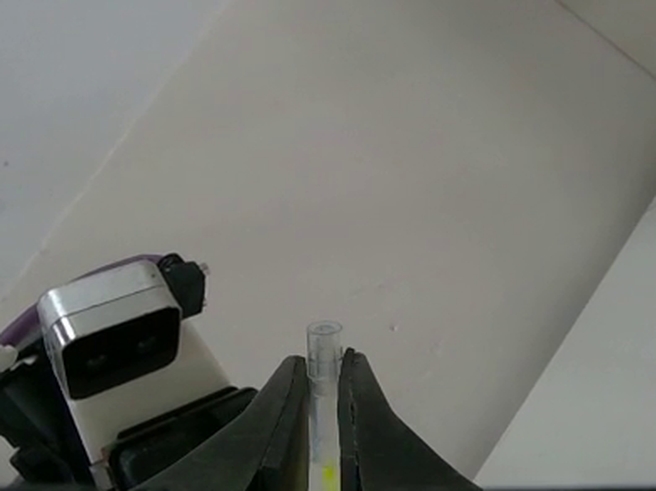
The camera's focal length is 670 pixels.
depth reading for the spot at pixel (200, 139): 76 cm
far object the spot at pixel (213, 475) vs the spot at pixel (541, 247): the spot at pixel (541, 247)
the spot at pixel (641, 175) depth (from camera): 84 cm
